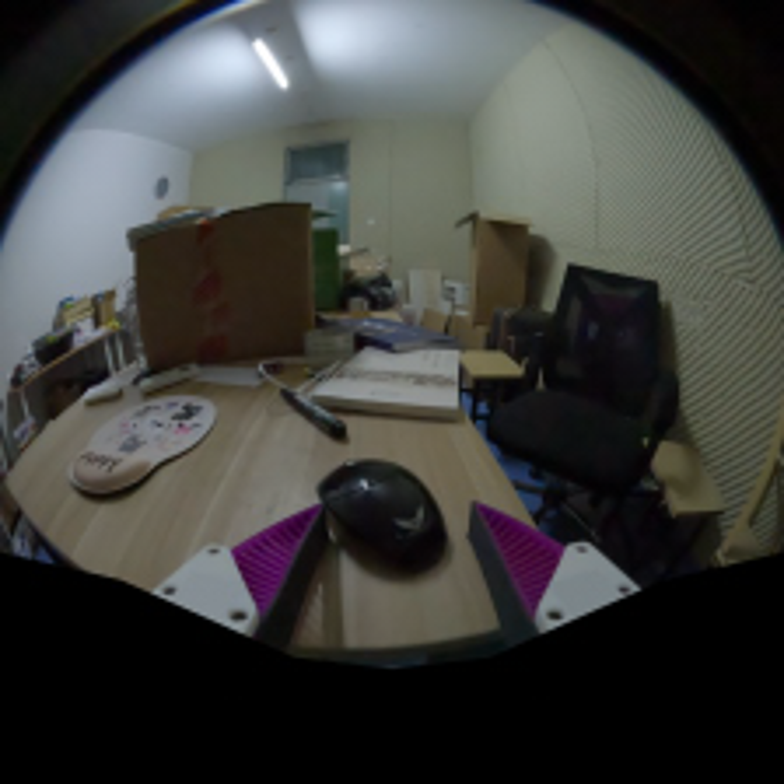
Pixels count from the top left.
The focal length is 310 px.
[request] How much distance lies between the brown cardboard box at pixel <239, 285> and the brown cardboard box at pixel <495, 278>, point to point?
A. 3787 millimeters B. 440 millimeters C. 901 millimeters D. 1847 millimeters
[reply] D.
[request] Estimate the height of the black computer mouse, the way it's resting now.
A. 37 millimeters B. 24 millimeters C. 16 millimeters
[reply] A.
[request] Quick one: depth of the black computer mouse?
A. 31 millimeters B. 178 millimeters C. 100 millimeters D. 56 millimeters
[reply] B.
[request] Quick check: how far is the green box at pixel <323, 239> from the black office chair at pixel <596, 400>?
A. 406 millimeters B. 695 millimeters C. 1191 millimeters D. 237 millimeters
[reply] C.
